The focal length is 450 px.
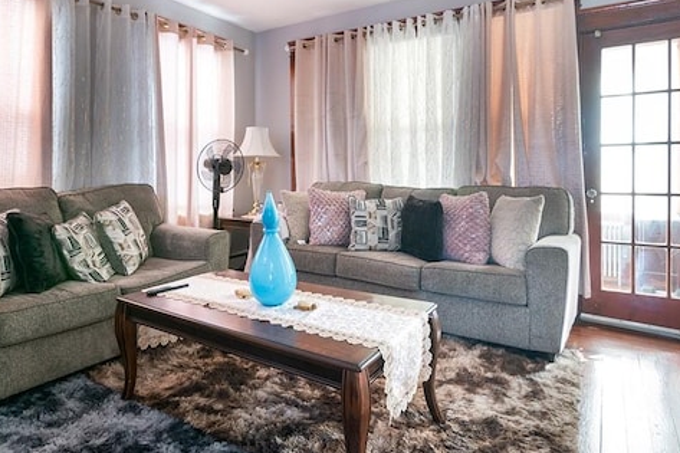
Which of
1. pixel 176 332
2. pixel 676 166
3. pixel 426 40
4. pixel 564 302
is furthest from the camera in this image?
pixel 426 40

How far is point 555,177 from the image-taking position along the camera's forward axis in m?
3.24

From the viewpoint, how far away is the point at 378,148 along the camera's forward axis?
12.9 ft

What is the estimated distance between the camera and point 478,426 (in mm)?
1915

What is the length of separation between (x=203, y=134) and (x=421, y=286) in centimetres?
244

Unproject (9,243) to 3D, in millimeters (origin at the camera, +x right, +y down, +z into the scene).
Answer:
(-1659, 85, 2141)

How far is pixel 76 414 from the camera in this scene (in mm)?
1892

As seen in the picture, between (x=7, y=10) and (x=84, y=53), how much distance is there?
19.5 inches

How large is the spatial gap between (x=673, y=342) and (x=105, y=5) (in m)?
4.41

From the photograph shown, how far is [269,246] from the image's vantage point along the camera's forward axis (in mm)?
1801

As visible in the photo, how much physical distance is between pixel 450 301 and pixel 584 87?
1.82m

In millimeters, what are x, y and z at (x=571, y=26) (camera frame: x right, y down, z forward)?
(1575, -1374, 3089)

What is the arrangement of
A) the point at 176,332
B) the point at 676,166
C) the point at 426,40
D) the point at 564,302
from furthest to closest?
1. the point at 426,40
2. the point at 676,166
3. the point at 564,302
4. the point at 176,332

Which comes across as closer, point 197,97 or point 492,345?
point 492,345

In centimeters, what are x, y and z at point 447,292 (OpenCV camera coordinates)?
(64, 39, 277)

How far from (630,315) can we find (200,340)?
9.62 ft

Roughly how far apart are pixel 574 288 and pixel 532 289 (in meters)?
0.41

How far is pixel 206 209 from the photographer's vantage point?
4019mm

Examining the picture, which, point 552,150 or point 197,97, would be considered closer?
point 552,150

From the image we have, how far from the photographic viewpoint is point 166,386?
2.16 metres

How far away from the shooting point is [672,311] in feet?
10.2

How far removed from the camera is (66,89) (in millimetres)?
2874

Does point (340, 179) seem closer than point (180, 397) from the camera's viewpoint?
No
